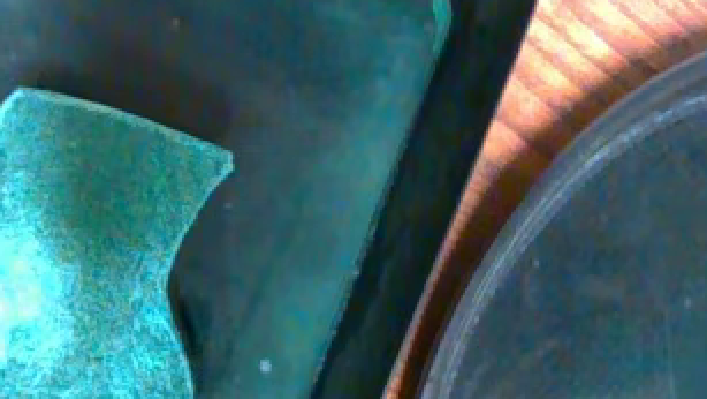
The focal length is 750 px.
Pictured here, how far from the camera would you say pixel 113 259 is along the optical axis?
225 millimetres

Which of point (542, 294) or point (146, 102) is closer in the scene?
point (146, 102)

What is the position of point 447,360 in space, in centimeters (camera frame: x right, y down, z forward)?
(3.2, 5.5, 25.9)

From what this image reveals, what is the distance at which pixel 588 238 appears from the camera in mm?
287

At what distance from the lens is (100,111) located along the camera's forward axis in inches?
8.85

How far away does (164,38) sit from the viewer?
241 mm

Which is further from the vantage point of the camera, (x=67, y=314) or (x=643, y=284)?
(x=643, y=284)

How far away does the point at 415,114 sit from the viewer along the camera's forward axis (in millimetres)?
269

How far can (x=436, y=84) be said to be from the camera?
0.270 metres

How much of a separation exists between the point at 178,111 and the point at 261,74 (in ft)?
0.099

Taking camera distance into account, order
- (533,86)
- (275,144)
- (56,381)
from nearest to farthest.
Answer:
(56,381)
(275,144)
(533,86)

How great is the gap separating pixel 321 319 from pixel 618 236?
0.382 feet

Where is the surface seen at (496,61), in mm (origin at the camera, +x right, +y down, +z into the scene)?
(43, -42, 246)

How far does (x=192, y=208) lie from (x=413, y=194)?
0.073 m

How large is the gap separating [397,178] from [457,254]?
3.5 centimetres

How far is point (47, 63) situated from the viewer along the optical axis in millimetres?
228

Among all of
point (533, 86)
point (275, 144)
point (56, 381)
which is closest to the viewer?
point (56, 381)

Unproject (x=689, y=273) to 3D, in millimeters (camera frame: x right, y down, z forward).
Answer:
(125, 29, 301)

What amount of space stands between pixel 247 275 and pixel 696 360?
17.8 centimetres

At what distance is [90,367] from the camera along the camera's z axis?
220 mm

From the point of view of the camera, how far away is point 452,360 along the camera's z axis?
26.1 centimetres

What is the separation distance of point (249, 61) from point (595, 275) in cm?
14.7

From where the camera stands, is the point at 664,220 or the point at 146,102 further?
the point at 664,220
